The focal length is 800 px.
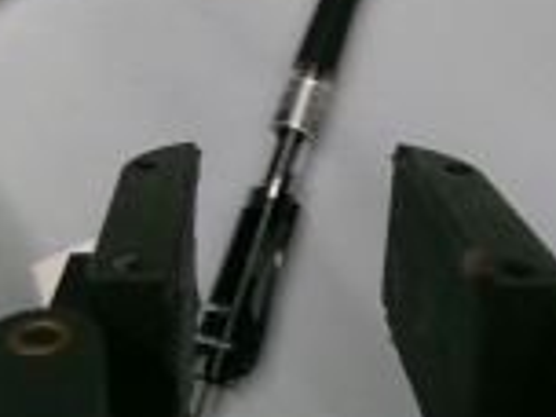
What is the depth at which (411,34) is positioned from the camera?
225 mm

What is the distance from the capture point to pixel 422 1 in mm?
230

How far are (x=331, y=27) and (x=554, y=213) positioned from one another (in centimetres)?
7.5

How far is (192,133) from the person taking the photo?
0.21 m

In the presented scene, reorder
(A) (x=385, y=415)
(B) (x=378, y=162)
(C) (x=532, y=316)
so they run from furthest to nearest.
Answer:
(B) (x=378, y=162), (A) (x=385, y=415), (C) (x=532, y=316)

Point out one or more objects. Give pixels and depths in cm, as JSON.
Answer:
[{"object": "slim black pen", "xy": [272, 224], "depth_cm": 19.5}]

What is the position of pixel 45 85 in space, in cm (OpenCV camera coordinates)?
(-6.6, -3.5, 21.8)

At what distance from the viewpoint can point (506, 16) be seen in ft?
0.75

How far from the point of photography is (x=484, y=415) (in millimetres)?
79

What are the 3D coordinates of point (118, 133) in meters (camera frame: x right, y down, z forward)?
(-0.044, -0.021, 0.213)

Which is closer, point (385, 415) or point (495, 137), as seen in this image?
point (385, 415)

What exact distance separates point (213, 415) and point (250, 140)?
2.79 inches

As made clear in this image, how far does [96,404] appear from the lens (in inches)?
2.61

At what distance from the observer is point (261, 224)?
19.4cm

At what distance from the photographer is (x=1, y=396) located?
67mm

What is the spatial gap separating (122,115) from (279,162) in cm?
4.8

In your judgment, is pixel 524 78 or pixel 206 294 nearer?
pixel 206 294
